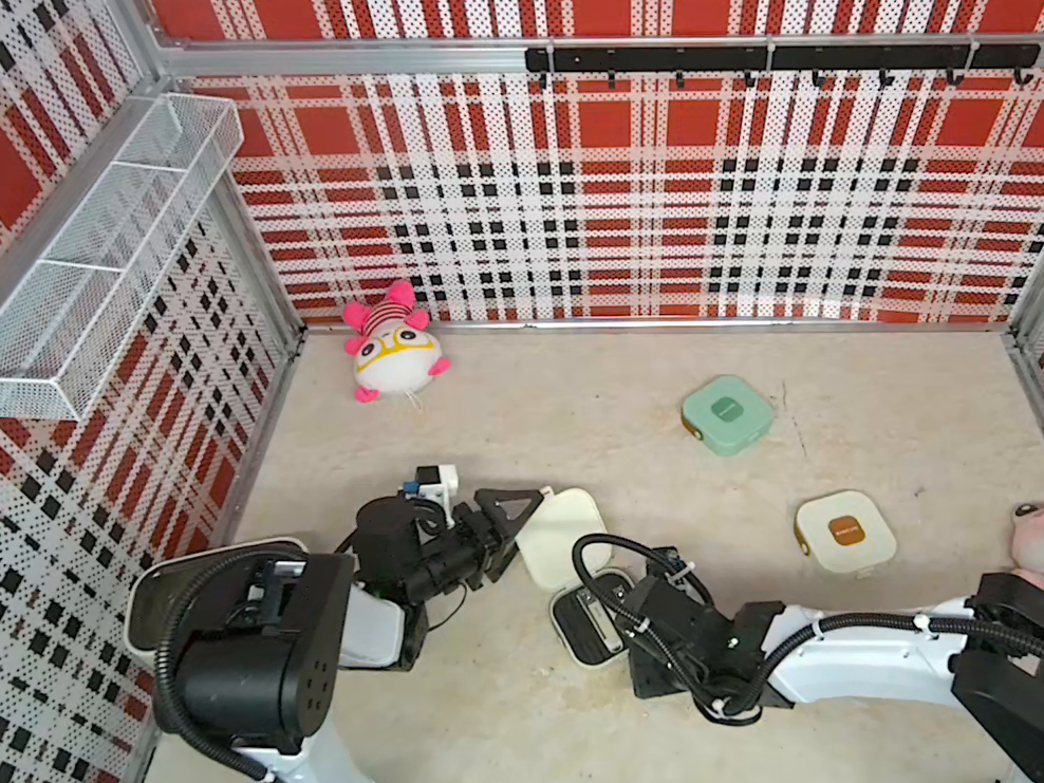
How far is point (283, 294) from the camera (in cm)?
121.2
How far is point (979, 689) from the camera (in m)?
0.459
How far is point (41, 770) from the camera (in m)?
0.746
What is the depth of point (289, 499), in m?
1.048
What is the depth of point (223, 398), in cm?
108.9
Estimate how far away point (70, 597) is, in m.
0.787
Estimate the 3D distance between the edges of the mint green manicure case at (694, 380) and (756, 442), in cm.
12.9
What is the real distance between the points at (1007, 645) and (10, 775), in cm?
86.1
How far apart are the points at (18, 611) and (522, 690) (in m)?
0.492
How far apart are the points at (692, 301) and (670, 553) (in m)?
0.560
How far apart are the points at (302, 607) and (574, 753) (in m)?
0.427
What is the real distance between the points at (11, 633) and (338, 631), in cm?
41.0
